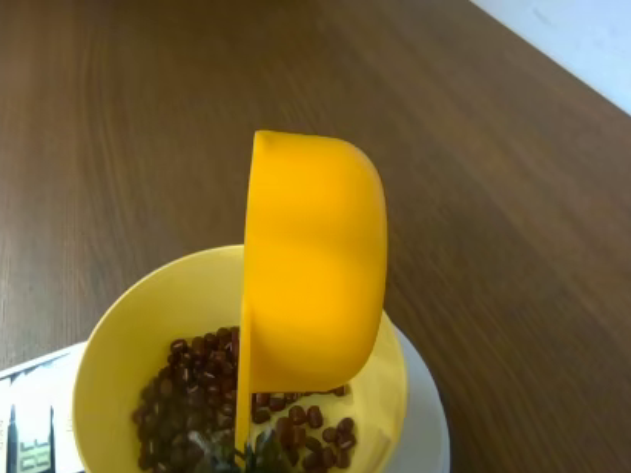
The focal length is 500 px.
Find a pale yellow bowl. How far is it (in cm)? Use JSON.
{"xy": [183, 301], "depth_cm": 22.2}
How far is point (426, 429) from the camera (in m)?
0.206
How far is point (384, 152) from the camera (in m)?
0.386
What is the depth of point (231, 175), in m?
0.384
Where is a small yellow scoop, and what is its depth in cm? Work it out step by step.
Location: (315, 205)
Endpoints: (245, 289), (383, 296)
Apparent size = √((383 - 245)² + (296 - 289)²) = 138 px
Real size ≈ 2.8 cm
Depth = focal length · real size / apparent size = 500 · 2.8 / 138 = 10.1 cm
